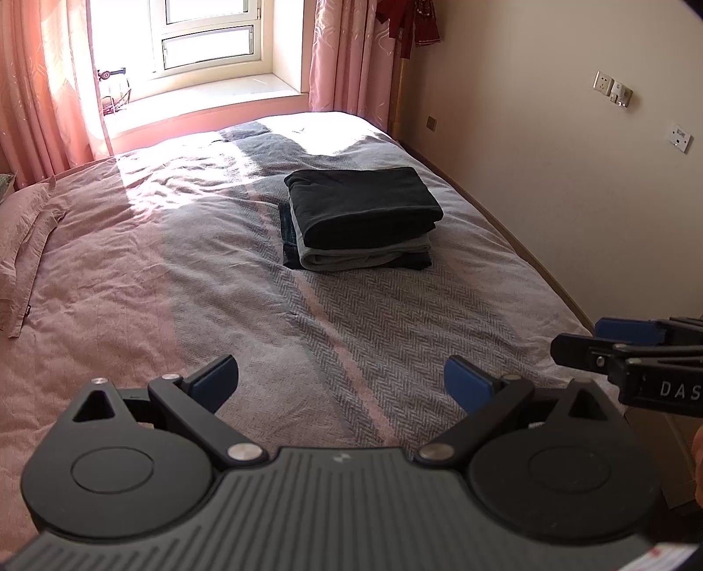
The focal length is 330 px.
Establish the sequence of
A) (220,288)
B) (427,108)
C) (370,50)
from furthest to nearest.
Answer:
1. (427,108)
2. (370,50)
3. (220,288)

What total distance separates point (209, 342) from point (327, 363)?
0.221 m

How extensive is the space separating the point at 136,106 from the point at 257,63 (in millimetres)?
982

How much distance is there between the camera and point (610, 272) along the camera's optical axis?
113.1cm

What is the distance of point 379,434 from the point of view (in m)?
0.472

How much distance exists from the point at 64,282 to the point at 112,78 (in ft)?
6.024

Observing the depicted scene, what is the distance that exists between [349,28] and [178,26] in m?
1.328

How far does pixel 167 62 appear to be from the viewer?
70.45 inches

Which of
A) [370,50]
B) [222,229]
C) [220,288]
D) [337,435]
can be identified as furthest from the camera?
[370,50]

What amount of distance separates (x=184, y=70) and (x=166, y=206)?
189.4cm

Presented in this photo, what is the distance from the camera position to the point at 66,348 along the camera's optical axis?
19.66 inches

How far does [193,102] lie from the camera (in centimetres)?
165.4

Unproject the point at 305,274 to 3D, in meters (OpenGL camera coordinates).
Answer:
(-0.077, 0.015, -0.678)

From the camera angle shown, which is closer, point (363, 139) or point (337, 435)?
point (337, 435)

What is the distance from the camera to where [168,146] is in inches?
41.89

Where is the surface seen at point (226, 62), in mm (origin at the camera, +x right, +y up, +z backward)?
(-900, 1692, -2002)

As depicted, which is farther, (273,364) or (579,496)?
(273,364)

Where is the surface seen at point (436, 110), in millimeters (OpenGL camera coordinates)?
(614, 1107, -1861)

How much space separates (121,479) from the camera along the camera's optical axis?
44 mm

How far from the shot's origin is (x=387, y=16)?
1.391 metres

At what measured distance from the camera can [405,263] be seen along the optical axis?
27.62 inches

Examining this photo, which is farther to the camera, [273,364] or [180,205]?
[180,205]

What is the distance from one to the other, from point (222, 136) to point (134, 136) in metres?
0.842
